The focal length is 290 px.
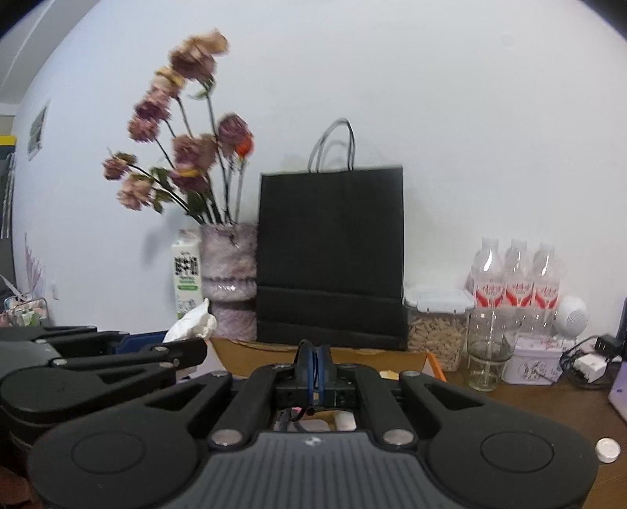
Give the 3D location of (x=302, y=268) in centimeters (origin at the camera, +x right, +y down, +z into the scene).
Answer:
(-2.0, -2.6, 49.6)

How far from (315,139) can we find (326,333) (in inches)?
15.21

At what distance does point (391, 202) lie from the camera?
416mm

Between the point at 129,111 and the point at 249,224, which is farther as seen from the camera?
the point at 129,111

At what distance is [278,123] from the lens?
56.7 centimetres

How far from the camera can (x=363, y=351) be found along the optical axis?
38.6cm

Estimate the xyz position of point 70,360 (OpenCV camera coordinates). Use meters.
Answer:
(-0.117, 0.037, 0.100)

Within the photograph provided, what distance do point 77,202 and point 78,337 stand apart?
1208mm

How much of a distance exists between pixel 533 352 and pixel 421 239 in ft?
0.970

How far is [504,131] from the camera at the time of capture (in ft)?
1.382

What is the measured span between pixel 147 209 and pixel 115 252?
0.785 ft

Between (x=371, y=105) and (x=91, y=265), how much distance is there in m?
1.125

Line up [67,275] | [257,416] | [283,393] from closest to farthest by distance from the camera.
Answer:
[257,416] < [283,393] < [67,275]

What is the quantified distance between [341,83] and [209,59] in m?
0.310

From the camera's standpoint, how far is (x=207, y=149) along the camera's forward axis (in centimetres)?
42.5

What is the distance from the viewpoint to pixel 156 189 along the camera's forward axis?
0.503 metres

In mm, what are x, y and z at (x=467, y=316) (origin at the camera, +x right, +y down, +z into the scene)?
(245, 53, 419)

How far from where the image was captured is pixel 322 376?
0.329 feet

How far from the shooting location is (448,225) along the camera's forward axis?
0.503 metres

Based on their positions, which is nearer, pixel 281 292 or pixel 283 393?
pixel 283 393

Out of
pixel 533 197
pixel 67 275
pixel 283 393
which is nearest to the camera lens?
pixel 283 393

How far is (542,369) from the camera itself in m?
0.356

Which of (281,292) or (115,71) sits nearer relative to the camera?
(281,292)
